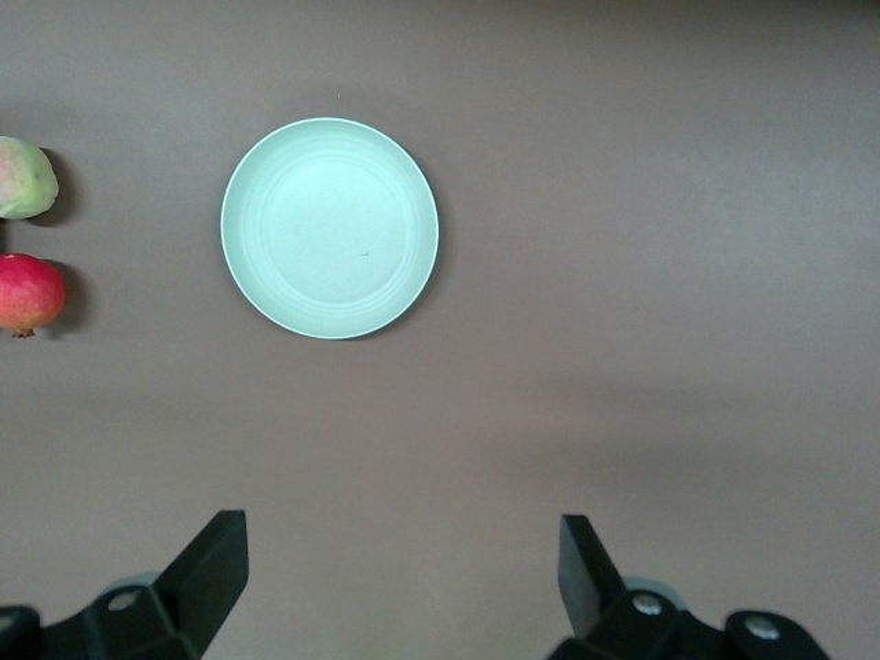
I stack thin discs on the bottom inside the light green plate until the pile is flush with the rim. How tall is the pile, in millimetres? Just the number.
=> 17
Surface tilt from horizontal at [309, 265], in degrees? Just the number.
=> 1
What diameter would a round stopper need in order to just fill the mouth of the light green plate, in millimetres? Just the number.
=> 213
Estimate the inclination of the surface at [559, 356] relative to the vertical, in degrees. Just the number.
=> 90
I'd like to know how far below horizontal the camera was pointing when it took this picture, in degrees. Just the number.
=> 82
